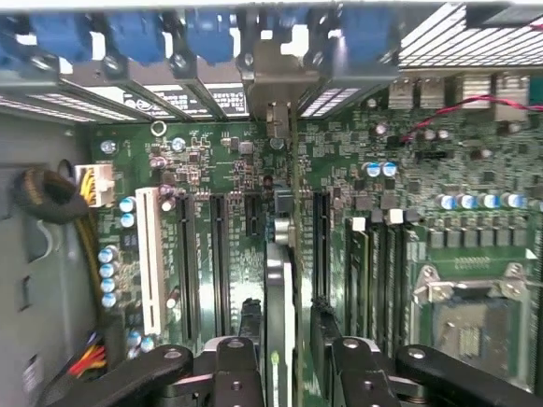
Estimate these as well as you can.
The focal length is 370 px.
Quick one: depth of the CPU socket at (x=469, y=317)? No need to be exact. 9 in
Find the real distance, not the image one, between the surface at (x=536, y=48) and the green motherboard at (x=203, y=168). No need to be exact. 7 in
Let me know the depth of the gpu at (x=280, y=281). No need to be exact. 6 in
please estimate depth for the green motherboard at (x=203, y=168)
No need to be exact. 9 in
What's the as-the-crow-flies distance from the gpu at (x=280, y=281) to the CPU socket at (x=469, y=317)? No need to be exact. 6 in
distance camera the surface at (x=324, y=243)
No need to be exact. 9 in
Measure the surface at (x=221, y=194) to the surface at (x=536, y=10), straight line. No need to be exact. 7 in
